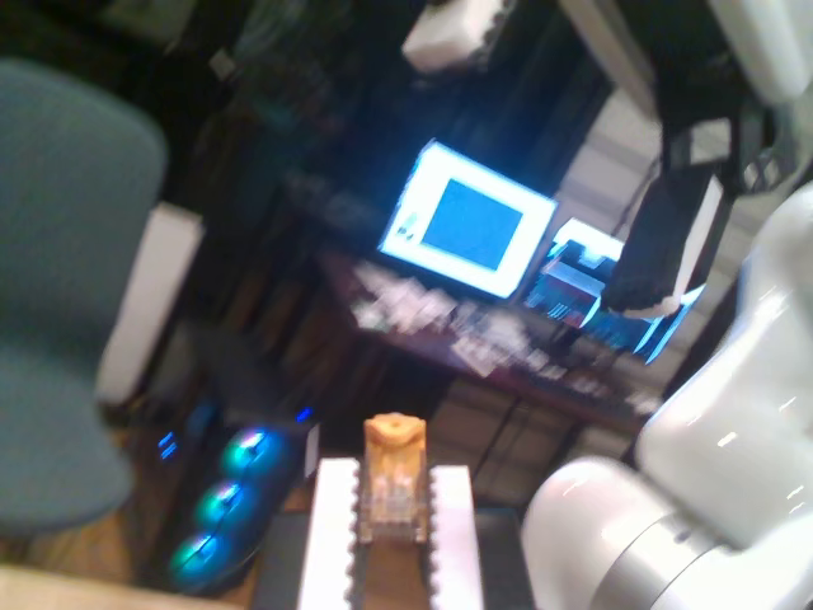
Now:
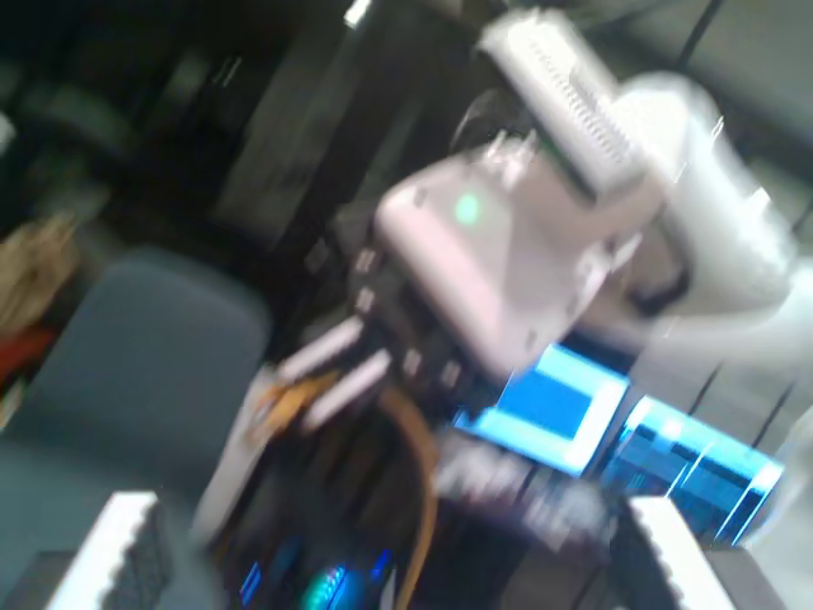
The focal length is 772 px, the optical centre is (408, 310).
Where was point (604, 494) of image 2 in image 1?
[527, 322]
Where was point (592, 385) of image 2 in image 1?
[521, 203]
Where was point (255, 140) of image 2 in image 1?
out of view
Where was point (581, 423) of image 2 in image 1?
[508, 248]
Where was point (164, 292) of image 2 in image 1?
[28, 109]
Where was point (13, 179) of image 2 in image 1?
out of view
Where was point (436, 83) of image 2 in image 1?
out of view
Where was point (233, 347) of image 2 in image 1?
[120, 174]
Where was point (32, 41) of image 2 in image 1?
out of view
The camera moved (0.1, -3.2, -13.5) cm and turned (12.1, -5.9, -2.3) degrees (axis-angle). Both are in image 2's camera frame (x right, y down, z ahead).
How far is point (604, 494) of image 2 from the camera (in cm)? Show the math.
Same point in image 1: (527, 322)
Lens distortion: small
Corrected for the turn = (527, 322) rotated by (-12.1, 5.9, 2.3) degrees = (611, 497)
Disparity in x = 611 − 604 = 7 px, too small to triangulate
Depth by eye ≈ 260.8 cm
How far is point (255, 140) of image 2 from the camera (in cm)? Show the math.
Same point in image 1: out of view, so can't triangulate
Depth by eye ≈ 256.7 cm
